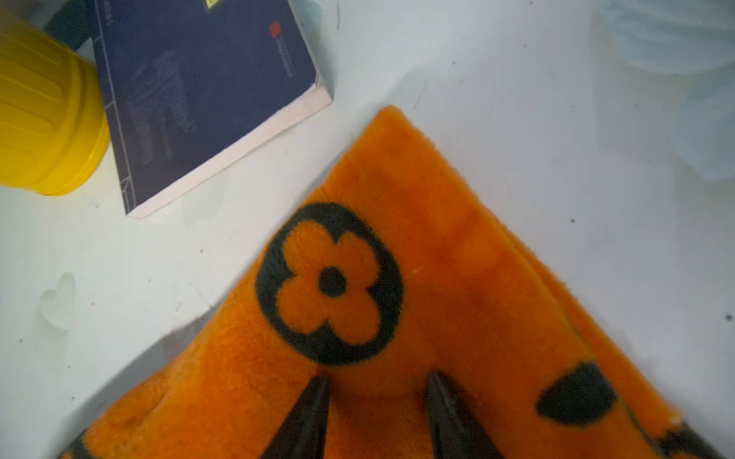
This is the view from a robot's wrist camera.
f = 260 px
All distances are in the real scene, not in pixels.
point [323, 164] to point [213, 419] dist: 10.8 cm
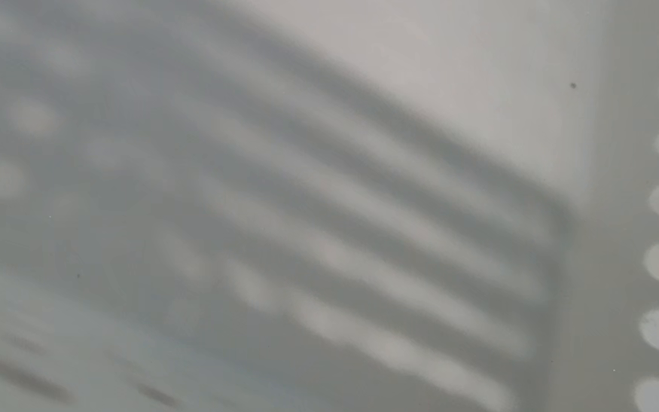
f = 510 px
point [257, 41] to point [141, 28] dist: 3.6 cm
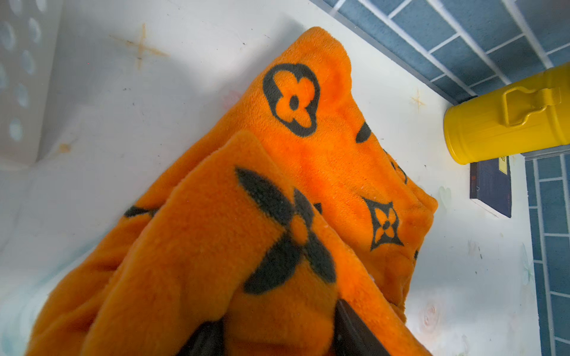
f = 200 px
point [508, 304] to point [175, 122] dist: 59.8 cm
